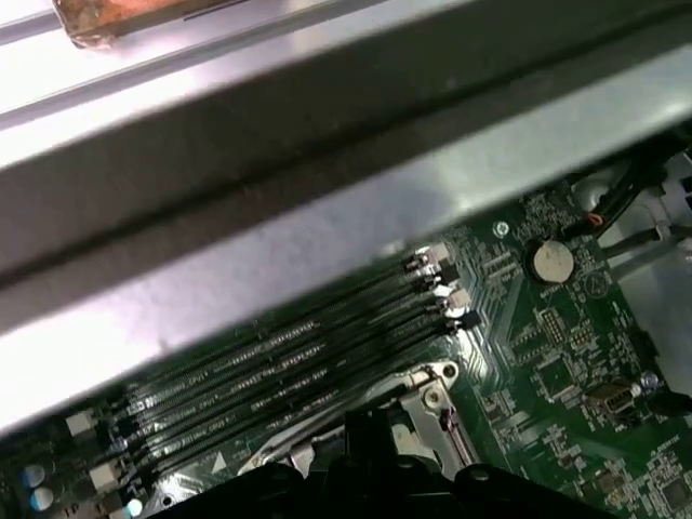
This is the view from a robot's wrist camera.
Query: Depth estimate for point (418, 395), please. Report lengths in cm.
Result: Around 17.9 cm
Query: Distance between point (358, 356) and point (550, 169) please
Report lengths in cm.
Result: Around 15.0 cm
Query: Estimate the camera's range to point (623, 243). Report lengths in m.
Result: Around 0.226 m
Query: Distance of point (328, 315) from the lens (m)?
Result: Around 0.182 m
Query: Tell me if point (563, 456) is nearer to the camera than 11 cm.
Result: No
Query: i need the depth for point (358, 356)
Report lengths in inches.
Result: Around 7.2 in
